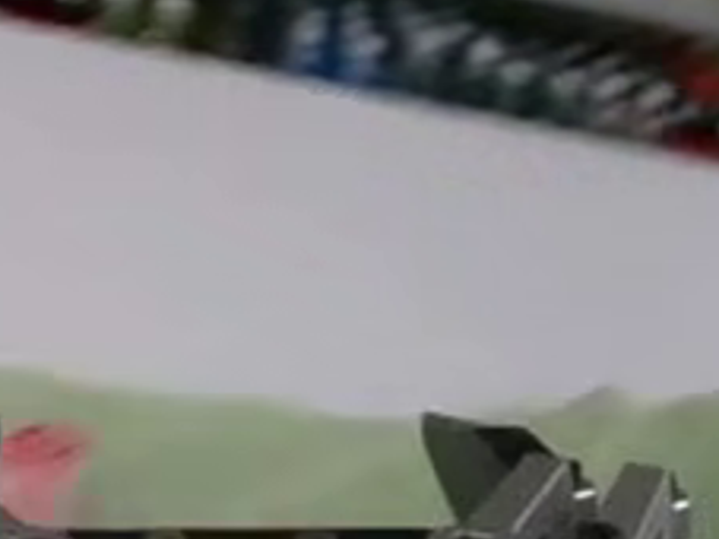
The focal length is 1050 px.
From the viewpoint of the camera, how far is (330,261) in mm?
463

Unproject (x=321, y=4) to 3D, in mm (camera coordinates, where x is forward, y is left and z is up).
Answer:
(1494, 56, 379)

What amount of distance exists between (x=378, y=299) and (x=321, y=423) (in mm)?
90

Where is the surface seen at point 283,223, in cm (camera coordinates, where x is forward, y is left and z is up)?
(47.5, 3.5, 2.1)

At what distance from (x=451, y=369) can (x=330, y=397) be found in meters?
0.063

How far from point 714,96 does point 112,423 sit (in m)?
1.410

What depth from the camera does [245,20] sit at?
4.046 feet

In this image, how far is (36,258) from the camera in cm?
39.1

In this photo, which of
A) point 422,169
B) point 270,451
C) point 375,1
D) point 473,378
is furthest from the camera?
point 375,1

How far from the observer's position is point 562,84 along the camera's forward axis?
1.508 meters

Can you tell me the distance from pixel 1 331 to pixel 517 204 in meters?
0.307

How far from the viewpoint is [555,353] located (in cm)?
46.3

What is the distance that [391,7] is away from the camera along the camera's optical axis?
4.892 feet

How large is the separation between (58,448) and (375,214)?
0.236 metres

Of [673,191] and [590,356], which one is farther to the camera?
[673,191]

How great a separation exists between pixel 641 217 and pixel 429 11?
0.988 metres

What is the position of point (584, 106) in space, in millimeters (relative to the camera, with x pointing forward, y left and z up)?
(1519, -303, 228)

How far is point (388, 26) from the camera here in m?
1.477

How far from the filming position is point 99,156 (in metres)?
0.467

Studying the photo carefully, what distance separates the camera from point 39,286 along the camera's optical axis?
377 mm

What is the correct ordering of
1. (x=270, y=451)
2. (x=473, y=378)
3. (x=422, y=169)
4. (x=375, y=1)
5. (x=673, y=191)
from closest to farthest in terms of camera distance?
(x=270, y=451) < (x=473, y=378) < (x=422, y=169) < (x=673, y=191) < (x=375, y=1)

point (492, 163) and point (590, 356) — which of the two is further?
point (492, 163)

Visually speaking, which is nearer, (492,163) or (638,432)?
(638,432)
